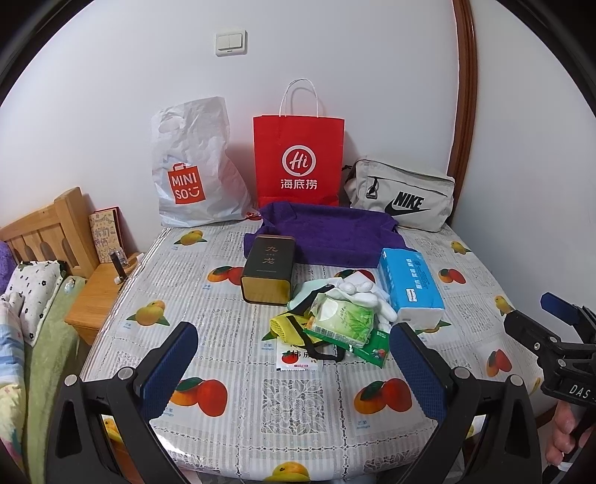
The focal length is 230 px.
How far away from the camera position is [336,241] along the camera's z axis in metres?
0.531

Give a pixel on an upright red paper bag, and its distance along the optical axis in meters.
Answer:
(298,160), 0.545 meters

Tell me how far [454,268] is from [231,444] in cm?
57.8

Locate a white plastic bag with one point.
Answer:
(189, 168)

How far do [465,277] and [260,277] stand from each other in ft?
1.549

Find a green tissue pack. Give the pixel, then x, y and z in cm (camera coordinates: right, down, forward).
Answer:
(343,317), at (6.3, 7.5, 28.5)

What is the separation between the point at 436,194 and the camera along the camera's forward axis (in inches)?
22.21

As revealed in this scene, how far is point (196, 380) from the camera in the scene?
0.260 metres

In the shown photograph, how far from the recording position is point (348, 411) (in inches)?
9.25

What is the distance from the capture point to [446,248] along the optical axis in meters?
0.540

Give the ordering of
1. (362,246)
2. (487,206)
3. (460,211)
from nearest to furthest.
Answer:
(362,246) → (487,206) → (460,211)

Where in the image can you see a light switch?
(230,44)

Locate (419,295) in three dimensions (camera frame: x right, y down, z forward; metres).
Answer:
(0.197, 0.058, 0.320)

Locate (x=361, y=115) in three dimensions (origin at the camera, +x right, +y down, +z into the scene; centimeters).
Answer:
(20.7, -44.3, 58.6)

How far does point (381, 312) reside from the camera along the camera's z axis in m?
0.308

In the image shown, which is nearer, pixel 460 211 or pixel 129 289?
pixel 129 289

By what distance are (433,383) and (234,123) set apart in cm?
71.2

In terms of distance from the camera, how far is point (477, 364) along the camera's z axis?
0.260 meters

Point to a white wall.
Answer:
(335,56)

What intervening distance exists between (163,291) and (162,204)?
0.851 ft

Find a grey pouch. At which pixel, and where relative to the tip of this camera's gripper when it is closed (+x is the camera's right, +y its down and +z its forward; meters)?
(402, 196), offset (0.304, -0.211, 0.441)

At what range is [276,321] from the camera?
0.319m

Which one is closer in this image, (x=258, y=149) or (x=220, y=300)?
(x=220, y=300)
